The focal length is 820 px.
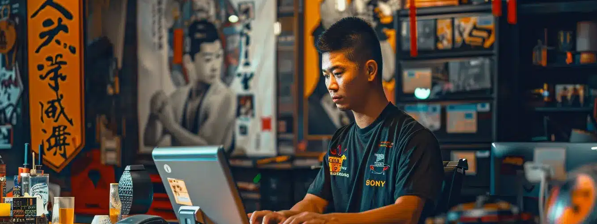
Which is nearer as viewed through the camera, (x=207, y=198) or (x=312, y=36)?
(x=207, y=198)

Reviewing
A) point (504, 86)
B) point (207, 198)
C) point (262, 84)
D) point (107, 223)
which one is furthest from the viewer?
point (262, 84)

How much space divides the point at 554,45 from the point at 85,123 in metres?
3.85

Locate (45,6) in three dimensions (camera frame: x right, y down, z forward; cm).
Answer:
(-204, -85, 671)

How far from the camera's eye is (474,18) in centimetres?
534

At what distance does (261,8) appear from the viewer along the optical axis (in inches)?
251

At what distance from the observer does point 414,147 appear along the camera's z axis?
2630mm

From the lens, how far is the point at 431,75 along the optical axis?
5463 millimetres

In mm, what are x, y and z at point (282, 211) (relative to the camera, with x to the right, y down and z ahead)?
(-48, 307, 2536)

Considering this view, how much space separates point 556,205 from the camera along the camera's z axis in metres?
1.61

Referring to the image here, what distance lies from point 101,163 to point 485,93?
3377 mm

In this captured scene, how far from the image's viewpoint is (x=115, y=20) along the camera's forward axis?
6.98 m

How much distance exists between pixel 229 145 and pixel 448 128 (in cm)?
189

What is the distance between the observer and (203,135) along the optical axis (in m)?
6.66

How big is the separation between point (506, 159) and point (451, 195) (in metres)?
0.23

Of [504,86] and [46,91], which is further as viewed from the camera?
[46,91]

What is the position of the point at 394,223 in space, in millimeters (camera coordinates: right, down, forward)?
(291, 337, 2469)

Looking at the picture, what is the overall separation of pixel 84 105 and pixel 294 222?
5.01m

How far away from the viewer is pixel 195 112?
6.69 metres

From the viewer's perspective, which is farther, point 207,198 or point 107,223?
point 107,223

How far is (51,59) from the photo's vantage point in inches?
264

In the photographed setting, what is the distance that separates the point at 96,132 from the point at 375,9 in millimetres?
2681

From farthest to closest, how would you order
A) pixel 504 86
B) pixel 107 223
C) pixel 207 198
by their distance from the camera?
pixel 504 86 > pixel 107 223 > pixel 207 198
